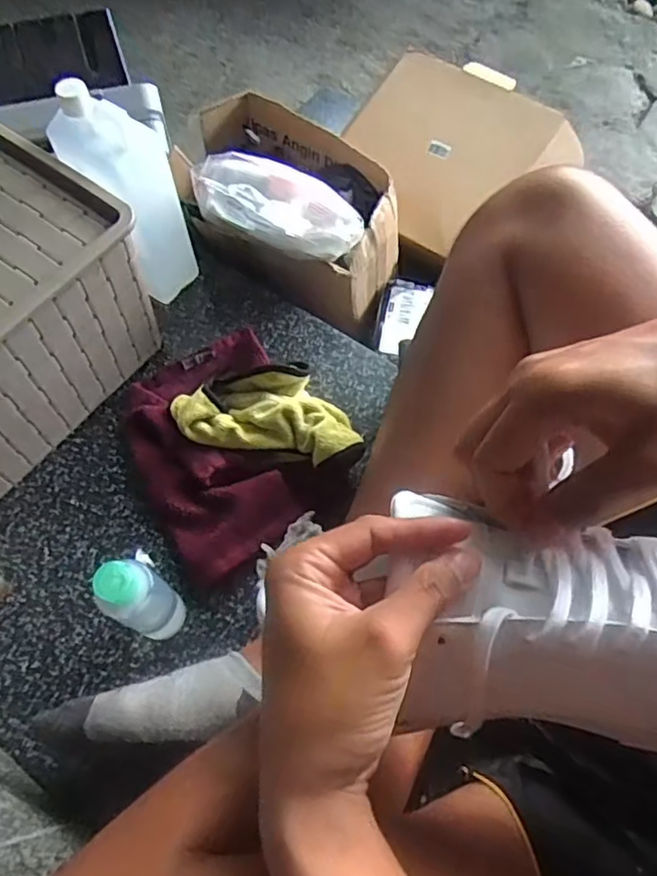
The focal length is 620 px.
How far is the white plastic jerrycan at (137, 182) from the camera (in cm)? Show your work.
Edge pixels: (60, 79), (195, 279)
True size ≈ 24.6 cm
Size in pixels = sqrt((195 - 60)^2 + (279 - 79)^2) = 241 px
Depth = focal length * true size / size in pixels = 620 * 24.6 / 241 = 63.3 cm
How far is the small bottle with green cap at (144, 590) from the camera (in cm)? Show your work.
Edge pixels: (106, 562), (169, 639)
True size ≈ 7.9 cm
Size in pixels = sqrt((169 - 106)^2 + (639 - 562)^2) = 99 px
Depth = focal length * true size / size in pixels = 620 * 7.9 / 99 = 49.5 cm
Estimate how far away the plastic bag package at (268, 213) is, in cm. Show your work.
Edge pixels: (192, 172), (363, 237)
True size ≈ 18.3 cm
Size in pixels = sqrt((363 - 192)^2 + (237 - 172)^2) = 183 px
Depth = focal length * true size / size in pixels = 620 * 18.3 / 183 = 62.0 cm
